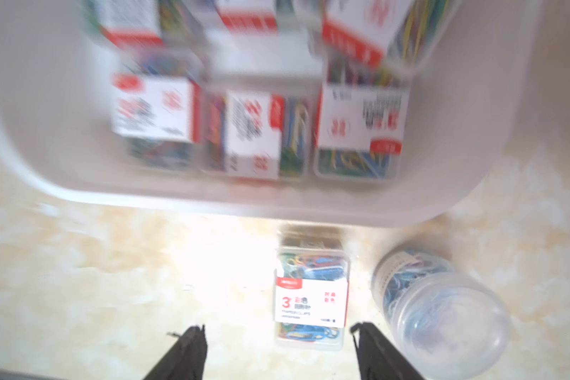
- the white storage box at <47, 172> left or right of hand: Left
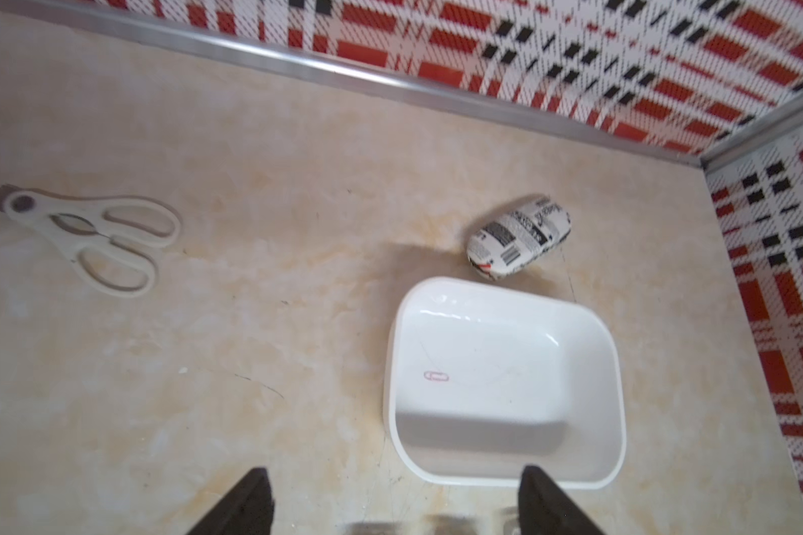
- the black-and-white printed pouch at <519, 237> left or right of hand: Right
